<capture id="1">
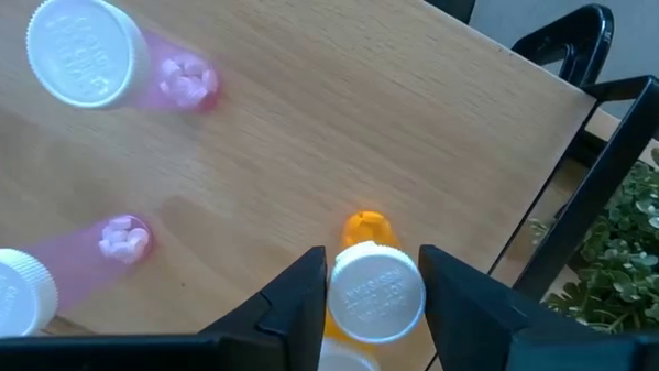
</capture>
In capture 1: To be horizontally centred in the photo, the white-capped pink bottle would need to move right.
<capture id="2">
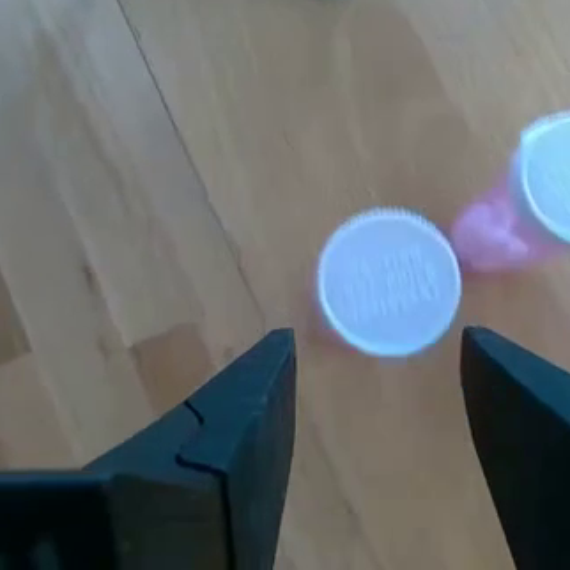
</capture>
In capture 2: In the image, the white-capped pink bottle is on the right.
